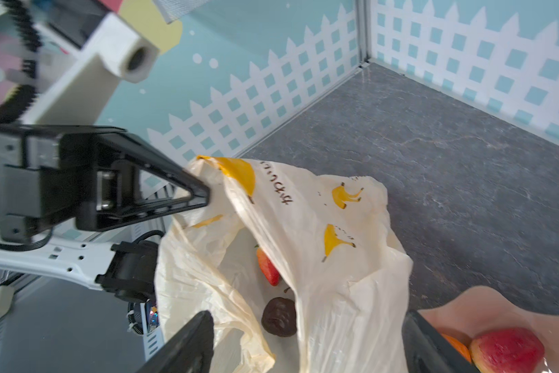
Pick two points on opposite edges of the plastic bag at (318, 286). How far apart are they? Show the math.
Real size ≈ 22.4 cm
Endpoints: (155, 281), (407, 289)
Apparent size = √((407 − 155)² + (289 − 281)²) = 252 px
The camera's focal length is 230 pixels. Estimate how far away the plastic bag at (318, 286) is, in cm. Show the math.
Depth = focal length × real size ÷ apparent size = 230 × 22.4 ÷ 252 = 20.4 cm
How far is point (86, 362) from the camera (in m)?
0.449
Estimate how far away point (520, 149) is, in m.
0.439
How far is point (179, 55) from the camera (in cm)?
51.4
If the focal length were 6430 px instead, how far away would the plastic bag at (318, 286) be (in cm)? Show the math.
Depth = focal length × real size ÷ apparent size = 6430 × 22.4 ÷ 252 = 571.6 cm
